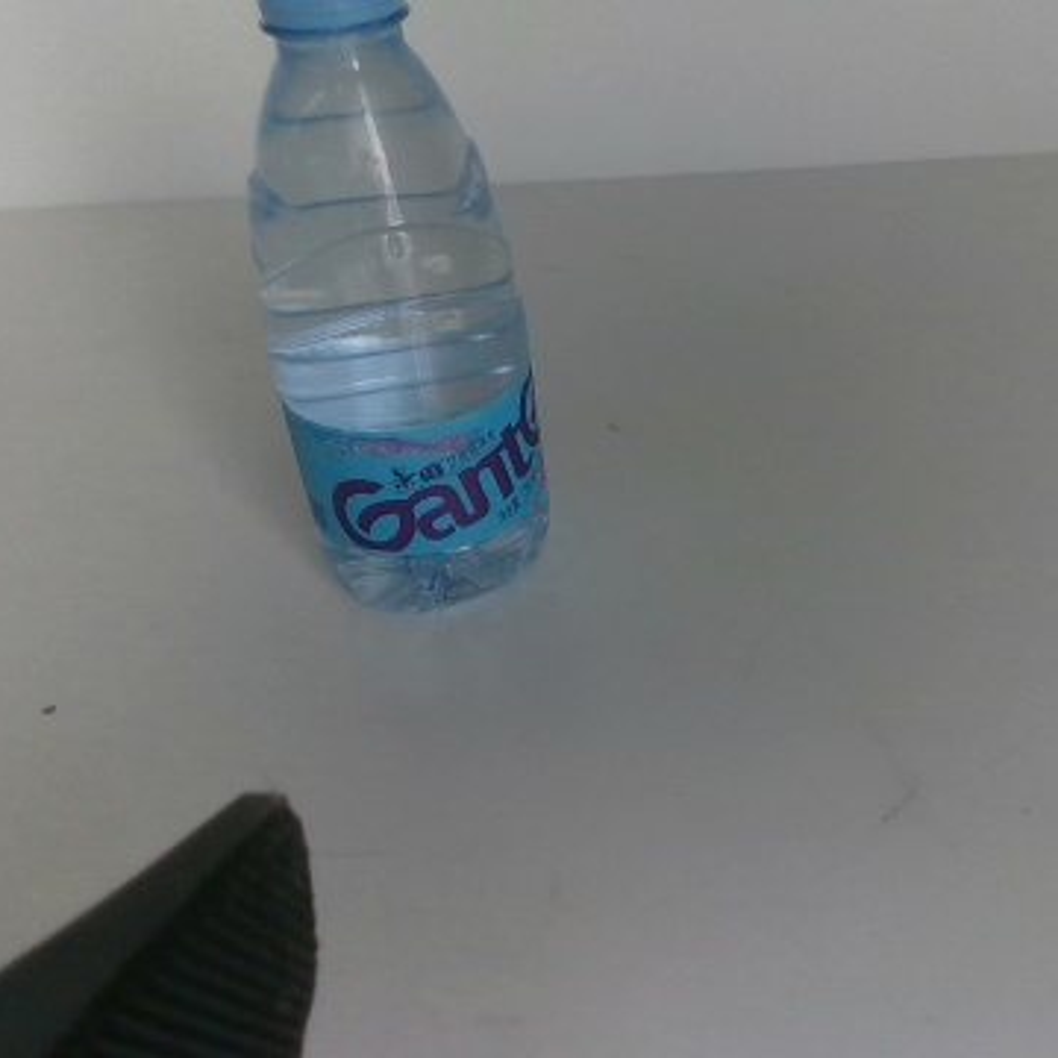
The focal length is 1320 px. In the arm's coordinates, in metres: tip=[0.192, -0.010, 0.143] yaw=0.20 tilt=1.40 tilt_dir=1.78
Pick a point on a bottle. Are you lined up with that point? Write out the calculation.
Bottle: at (380, 245)
Where the gripper would land if lowered straight down: below the image
Error right in the image ≈ -0.068 m
Error up in the image ≈ 0.217 m
Image right, in the arm's axes = (cos(yaw), sin(yaw)) = (cos(0.20), sin(0.20)) = (0.980, 0.199)
Image up, in the arm's axes = (-sin(yaw), cos(yaw)) = (-0.199, 0.980)
Move = error right · image right + error up · image up = -0.068 · (0.980, 0.199) + 0.217 · (-0.199, 0.980) = (-0.110, 0.199) m
Target = tip + move = (0.192, -0.010) + (-0.110, 0.199) = (0.082, 0.189) m
Length of the move = √((-0.110)² + 0.199²) = 0.227 m
Lined up (within 0.02 m)? 0.227 ≥ 0.02, so no
